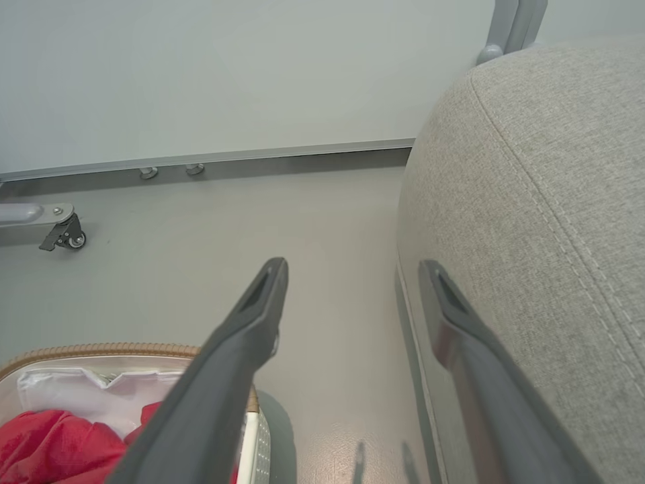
### In this image, which is closer: the small caster wheel at x=72, y=240 or the pale wall at x=213, y=66? Tell me briefly.
The pale wall, it seems.

### How much more remote from the camera is point x=107, y=222 than point x=404, y=105? Tell me briefly.
Looks like 99 millimetres.

### Compare the depth of point x=371, y=277 and point x=88, y=144; which is closer to the camera? Tell me briefly.
Point x=371, y=277 is closer.

### ok so point x=136, y=251 and point x=379, y=435, which one is further away from the camera in this shot
Tell me briefly.
The more distant is point x=136, y=251.

### Estimate depth: point x=33, y=137. Tell me briefly.
Its depth is about 596 millimetres.

### How far do you reckon the pale wall at x=213, y=66 is from the small caster wheel at x=72, y=240? Tell me briefly.
About 396 millimetres, straight-line.

